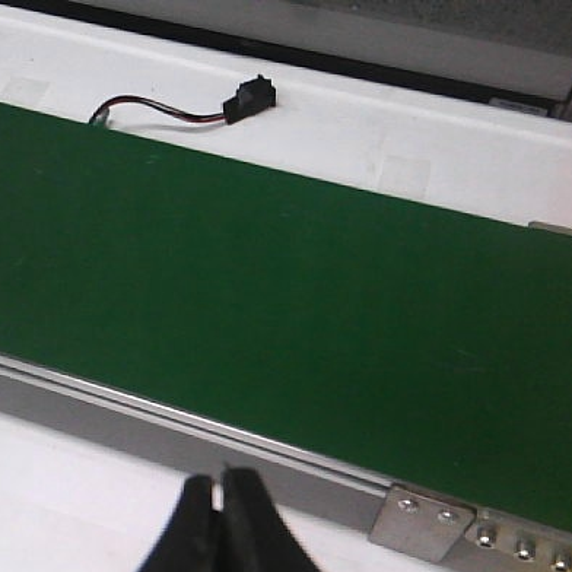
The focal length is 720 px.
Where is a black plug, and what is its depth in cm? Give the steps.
Pixel: (254, 95)
Edge pixels: (224, 110), (273, 87)
Span in pixels = √((273 − 224)² + (110 − 87)²) = 54 px
Physical span ≈ 3.9 cm
Depth = focal length × physical span ÷ span in pixels = 720 × 3.9 ÷ 54 = 52.0 cm
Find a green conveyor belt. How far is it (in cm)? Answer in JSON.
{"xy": [491, 364], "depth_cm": 31.4}
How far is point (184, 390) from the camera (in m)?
0.311
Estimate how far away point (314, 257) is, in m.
0.348
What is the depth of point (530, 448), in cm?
29.2
